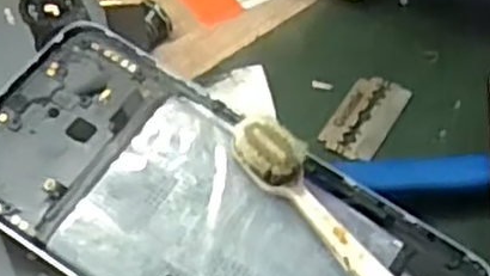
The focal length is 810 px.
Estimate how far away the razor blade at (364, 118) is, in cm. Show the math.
Endpoints: (388, 80), (340, 157)
Physical size: about 3.4 cm
Apparent size = sqrt((388 - 340)^2 + (157 - 80)^2) = 91 px
Distance = focal length * physical size / apparent size = 810 * 3.4 / 91 = 30.3 cm
